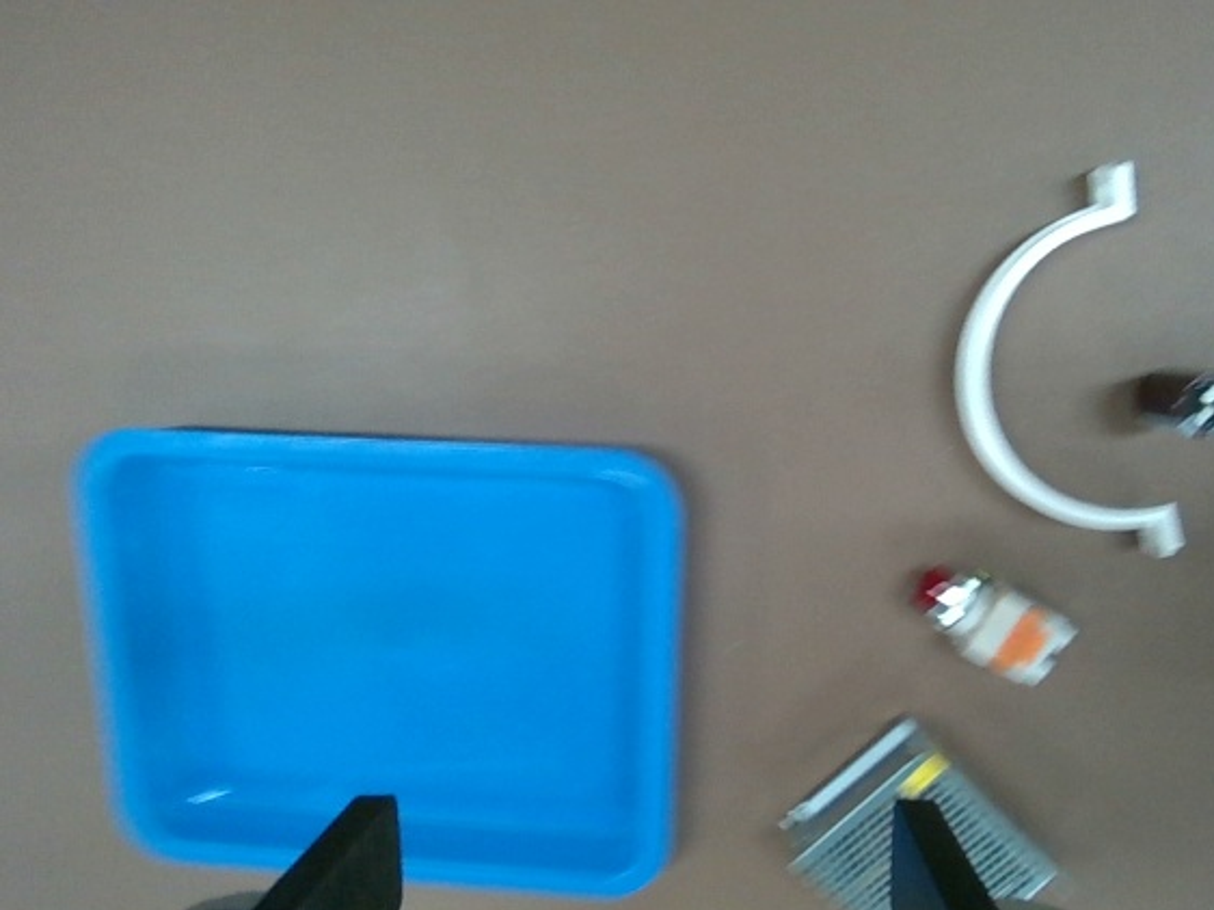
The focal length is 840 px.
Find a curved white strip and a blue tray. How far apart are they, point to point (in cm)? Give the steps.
Curved white strip: pixel (1111, 206), depth ≈ 40.2 cm
Blue tray: pixel (424, 621), depth ≈ 48.9 cm
Offset in the image plane ≈ 41.7 cm
Depth offset = 48.9 - 40.2 = 8.7 cm
Distance = √(offset in the image plane² + depth offset²) = √(41.7² + 8.7²) = 42.6 cm
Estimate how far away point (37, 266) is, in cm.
46.0
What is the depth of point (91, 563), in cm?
46.8
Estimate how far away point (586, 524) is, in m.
0.47
